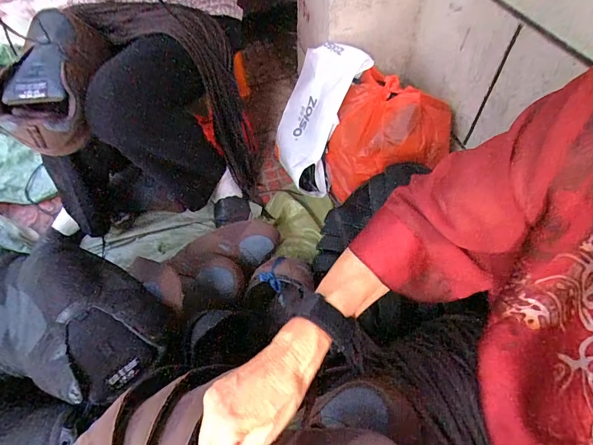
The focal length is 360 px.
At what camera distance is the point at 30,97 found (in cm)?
50.3

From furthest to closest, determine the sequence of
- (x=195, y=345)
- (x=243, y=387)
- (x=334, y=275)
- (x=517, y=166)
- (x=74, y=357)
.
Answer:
(x=195, y=345) → (x=74, y=357) → (x=334, y=275) → (x=243, y=387) → (x=517, y=166)

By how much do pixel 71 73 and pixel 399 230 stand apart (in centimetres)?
50.9

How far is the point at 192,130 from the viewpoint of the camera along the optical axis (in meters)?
0.784

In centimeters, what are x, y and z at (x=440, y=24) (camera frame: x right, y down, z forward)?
(34.1, -47.0, 85.5)

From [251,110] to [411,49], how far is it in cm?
46.3

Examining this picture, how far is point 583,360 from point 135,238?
0.868 m

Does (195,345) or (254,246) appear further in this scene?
(254,246)

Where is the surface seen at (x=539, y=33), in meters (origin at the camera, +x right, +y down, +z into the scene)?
(0.393, -0.306, 0.583)

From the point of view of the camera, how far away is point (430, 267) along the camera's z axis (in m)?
0.345

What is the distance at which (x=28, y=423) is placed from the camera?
434 mm

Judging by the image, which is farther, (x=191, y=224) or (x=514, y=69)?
(x=191, y=224)

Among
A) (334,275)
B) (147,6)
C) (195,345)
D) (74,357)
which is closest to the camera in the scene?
(334,275)

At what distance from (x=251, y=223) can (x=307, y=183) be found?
0.711 ft

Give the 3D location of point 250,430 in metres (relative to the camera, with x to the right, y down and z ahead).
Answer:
(-0.035, 0.158, 0.274)

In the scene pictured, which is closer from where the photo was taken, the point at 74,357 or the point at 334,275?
the point at 334,275

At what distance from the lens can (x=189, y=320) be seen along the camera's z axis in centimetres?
57.4

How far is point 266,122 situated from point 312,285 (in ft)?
2.086

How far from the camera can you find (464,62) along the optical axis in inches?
30.88

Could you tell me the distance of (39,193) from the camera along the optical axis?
0.980 metres

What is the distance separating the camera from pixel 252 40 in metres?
1.083

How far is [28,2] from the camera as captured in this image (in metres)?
1.282

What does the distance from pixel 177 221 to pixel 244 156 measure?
238 millimetres
